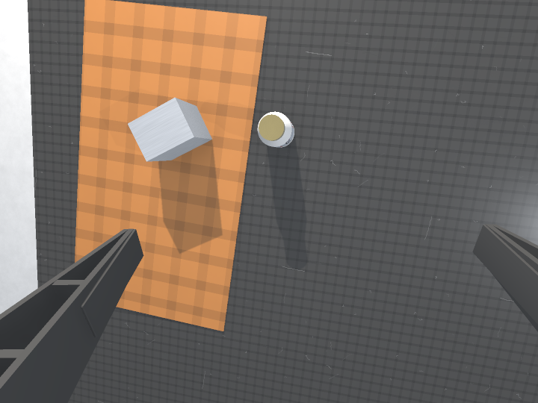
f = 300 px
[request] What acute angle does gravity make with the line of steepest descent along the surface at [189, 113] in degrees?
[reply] 0
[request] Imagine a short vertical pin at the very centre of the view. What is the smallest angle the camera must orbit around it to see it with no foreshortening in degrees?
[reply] 78
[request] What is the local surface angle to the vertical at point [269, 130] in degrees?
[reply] 90
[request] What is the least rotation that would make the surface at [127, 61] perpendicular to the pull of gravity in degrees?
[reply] 0
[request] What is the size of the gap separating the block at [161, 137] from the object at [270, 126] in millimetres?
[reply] 80
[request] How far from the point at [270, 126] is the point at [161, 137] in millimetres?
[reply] 145
